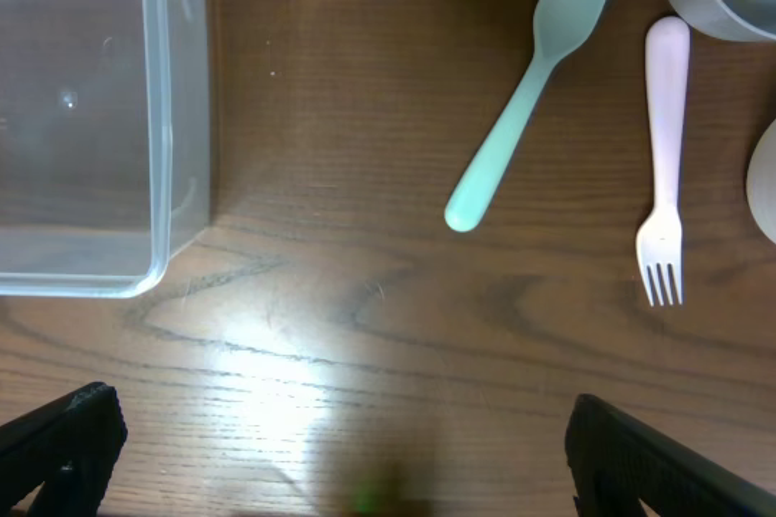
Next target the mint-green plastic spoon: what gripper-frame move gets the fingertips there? For the jaws to reach the mint-green plastic spoon, they need to travel 125 millimeters to the right, 82 millimeters up and 207 millimeters forward.
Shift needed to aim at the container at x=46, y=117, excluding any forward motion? The horizontal and vertical correction to target the container at x=46, y=117 is 178 millimeters to the left and 32 millimeters up.
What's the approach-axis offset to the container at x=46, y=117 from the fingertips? The container at x=46, y=117 lies ahead of the gripper tips, along the gripper axis, by 217 millimeters.
